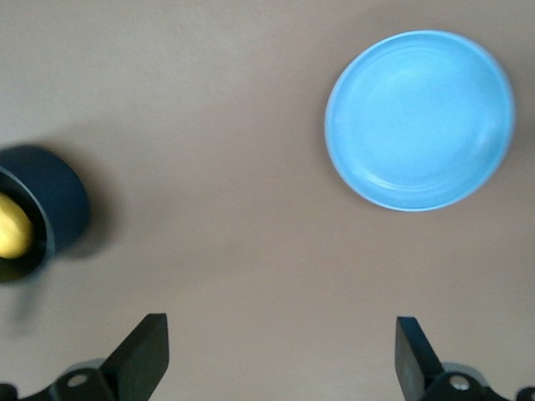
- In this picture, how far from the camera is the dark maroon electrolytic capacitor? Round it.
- No dark maroon electrolytic capacitor in this image.
- Can you see the pot?
- Yes.
